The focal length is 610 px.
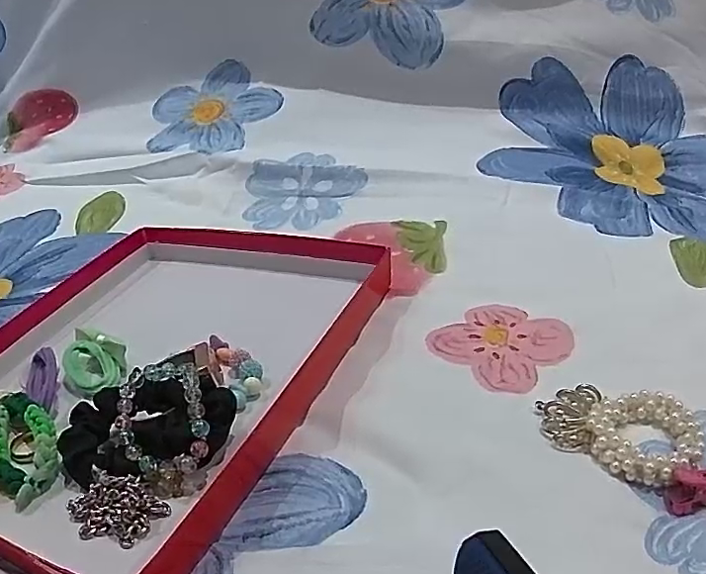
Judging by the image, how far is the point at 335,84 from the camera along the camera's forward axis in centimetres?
61.4

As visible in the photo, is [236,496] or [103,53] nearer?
[236,496]

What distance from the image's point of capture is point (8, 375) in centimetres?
33.6

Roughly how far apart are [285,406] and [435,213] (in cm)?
25.3

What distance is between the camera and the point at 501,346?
34.5cm

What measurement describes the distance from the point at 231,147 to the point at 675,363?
44.8 centimetres

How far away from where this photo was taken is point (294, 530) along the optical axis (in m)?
0.234

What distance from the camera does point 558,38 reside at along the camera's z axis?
0.567 metres

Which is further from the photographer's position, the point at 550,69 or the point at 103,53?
the point at 103,53

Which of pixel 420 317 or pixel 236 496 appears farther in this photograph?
pixel 420 317

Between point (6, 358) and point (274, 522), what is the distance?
22.9 centimetres

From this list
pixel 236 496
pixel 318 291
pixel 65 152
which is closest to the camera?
pixel 236 496

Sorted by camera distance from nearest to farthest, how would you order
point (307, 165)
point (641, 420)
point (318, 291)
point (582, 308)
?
1. point (641, 420)
2. point (582, 308)
3. point (318, 291)
4. point (307, 165)

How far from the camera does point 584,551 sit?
8.61 inches

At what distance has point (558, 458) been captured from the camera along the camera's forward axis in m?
0.266

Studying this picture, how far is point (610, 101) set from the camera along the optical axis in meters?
0.570

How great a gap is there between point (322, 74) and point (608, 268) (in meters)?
0.357

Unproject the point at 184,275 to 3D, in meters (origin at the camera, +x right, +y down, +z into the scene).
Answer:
(-0.127, -0.009, 0.450)

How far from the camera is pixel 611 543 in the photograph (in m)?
0.222

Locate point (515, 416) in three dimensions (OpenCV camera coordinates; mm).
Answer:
(84, 62, 295)

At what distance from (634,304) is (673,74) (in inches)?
13.34

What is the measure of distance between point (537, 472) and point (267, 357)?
0.558ft

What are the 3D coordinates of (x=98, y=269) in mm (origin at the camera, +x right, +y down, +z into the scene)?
(-192, -16, 435)
